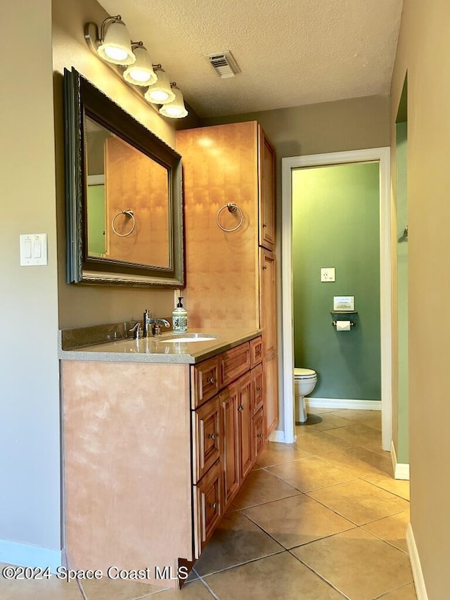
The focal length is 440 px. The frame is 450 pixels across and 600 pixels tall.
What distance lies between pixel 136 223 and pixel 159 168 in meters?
0.44

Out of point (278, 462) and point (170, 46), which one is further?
point (278, 462)

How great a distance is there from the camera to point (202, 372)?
164 centimetres

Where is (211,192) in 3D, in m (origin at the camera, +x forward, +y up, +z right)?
(2.79, 0.69, -0.09)

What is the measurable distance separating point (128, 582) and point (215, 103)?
2.85 meters

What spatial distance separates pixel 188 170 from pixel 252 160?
429 millimetres

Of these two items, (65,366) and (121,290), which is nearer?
(65,366)

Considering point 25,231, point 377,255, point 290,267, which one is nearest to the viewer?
point 25,231

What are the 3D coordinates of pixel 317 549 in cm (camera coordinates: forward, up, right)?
(184, -105, 39)

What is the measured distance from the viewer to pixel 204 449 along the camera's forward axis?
5.32ft

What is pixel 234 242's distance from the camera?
2.74m

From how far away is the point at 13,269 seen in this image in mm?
1743

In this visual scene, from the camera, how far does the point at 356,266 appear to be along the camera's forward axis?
401 cm

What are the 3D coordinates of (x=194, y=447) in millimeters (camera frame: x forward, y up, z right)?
(1564, -528, -109)

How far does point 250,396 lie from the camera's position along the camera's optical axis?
2352 millimetres

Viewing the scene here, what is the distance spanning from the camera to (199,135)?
2.80 metres

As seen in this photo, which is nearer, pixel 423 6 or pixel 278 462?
pixel 423 6

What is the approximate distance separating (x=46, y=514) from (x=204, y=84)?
2535mm

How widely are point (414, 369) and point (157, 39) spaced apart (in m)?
2.05

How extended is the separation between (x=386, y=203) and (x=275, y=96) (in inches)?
41.4

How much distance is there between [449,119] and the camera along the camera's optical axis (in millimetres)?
1071

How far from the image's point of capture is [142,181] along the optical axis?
7.89ft

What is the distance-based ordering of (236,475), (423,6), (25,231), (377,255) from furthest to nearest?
1. (377,255)
2. (236,475)
3. (25,231)
4. (423,6)
